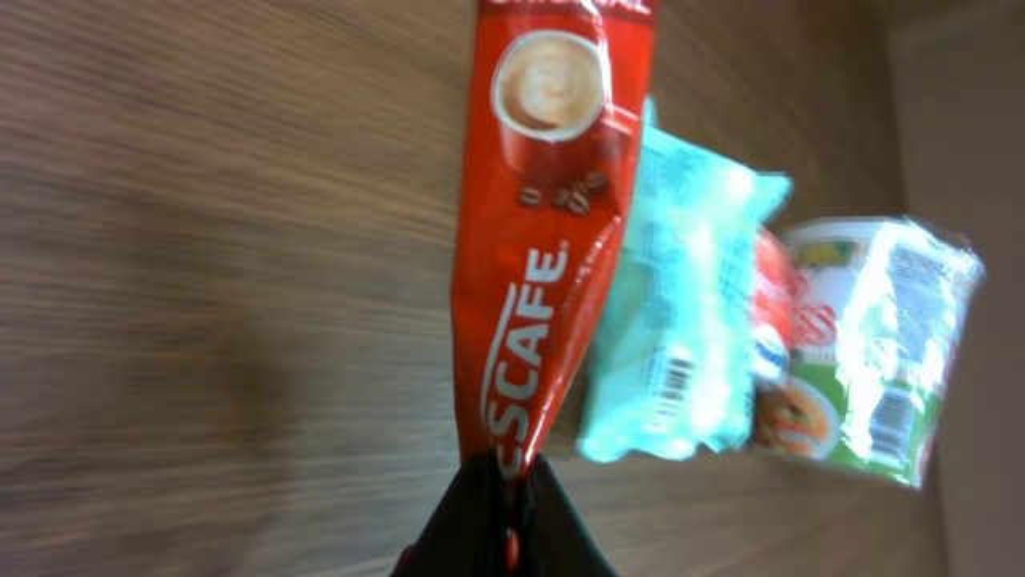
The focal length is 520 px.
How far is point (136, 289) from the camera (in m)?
0.10
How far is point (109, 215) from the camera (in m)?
0.10
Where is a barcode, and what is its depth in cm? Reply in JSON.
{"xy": [891, 423], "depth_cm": 22.8}
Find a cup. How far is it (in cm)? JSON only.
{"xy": [564, 127], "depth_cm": 7.2}
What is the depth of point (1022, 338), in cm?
50.2
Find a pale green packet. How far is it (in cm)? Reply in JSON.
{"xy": [670, 403], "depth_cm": 17.1}
